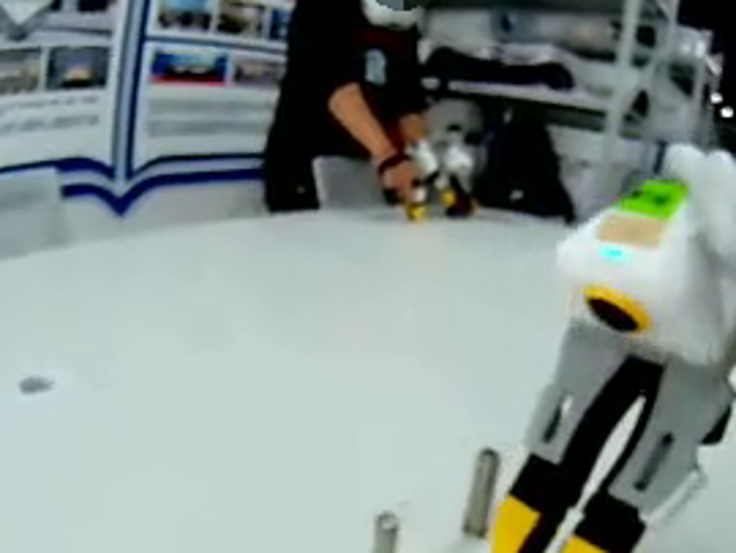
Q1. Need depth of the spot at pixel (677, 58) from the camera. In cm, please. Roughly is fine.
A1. 282 cm

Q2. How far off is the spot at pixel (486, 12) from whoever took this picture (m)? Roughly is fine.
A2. 3.33 m

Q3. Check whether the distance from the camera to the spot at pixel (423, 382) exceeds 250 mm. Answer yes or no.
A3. yes

